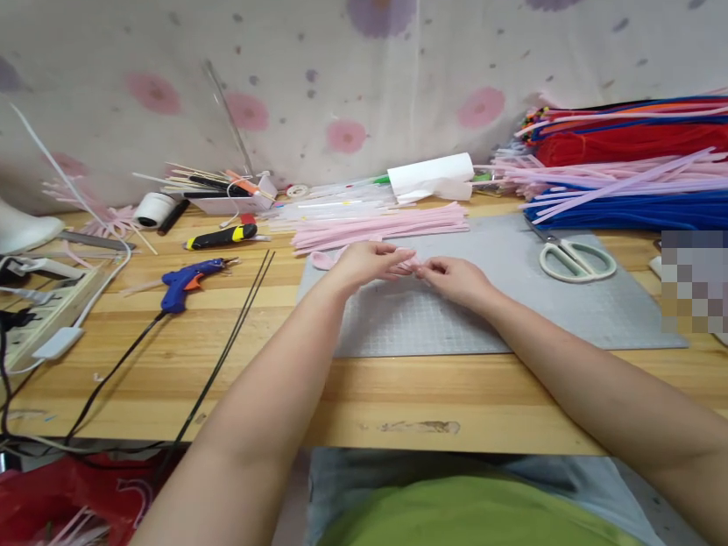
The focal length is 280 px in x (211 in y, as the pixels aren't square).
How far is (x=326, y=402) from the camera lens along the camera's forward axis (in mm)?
310

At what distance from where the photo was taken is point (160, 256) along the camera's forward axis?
0.558m

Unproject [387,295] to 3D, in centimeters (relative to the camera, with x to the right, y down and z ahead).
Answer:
(3.4, 4.1, 39.1)

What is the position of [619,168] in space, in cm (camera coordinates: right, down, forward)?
(39.0, -21.0, 41.3)

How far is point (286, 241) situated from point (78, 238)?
0.504 meters

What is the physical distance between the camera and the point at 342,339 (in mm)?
360

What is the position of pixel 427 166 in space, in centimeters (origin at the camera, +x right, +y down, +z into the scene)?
(11.8, -25.9, 50.6)

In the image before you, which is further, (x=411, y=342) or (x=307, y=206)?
(x=307, y=206)

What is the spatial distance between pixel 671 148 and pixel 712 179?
8.3 cm

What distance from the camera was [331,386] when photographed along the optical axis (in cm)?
32.3

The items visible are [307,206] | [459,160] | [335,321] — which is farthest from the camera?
[307,206]

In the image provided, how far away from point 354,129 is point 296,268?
34.9 centimetres

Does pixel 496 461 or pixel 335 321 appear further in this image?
pixel 496 461

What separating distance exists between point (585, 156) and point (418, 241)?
30.6cm

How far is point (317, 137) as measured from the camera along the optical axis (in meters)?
0.515

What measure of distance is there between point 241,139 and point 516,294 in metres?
0.566

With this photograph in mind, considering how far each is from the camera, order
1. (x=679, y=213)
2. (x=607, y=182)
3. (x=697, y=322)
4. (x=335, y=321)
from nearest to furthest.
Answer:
(x=335, y=321), (x=697, y=322), (x=679, y=213), (x=607, y=182)

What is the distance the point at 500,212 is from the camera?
0.490 meters

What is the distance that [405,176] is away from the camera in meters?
0.519

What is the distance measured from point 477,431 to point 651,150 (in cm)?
56.6

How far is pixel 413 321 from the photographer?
0.359m

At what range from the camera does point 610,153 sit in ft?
1.350

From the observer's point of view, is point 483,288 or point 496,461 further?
point 496,461
